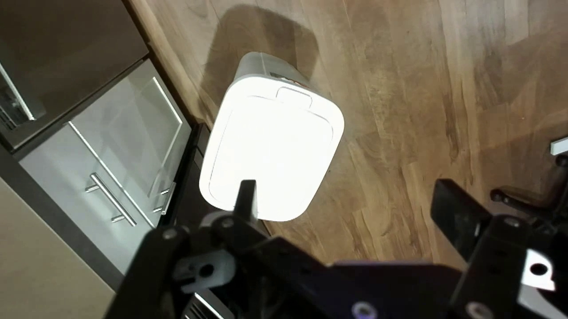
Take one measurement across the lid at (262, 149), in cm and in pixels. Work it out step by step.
Real span ≈ 31.1 cm
Edge pixels: (211, 134), (327, 168)
Span in the image = √((327 - 211)² + (168 - 134)²) = 121 px
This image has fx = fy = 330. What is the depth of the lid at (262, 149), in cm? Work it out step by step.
Distance from the camera = focal length · real span / span in the image = 330 · 31.1 / 121 = 84.8 cm
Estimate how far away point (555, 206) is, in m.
1.727
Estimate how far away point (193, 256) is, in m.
0.109
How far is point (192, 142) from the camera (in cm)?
118.0
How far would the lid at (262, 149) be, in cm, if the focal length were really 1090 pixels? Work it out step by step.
Distance from the camera = focal length · real span / span in the image = 1090 · 31.1 / 121 = 280.2 cm
